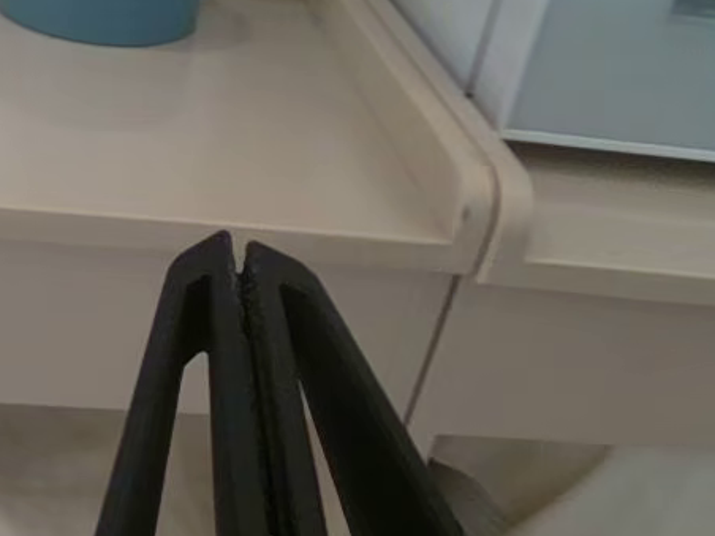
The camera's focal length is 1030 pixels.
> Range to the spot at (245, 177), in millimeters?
451 millimeters
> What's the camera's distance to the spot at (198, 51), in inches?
22.6 inches
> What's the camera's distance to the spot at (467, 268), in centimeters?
44.9 centimeters
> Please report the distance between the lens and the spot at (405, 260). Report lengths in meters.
0.440 meters
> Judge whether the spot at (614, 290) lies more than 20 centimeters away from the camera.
yep
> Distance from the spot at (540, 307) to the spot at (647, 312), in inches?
2.0 inches
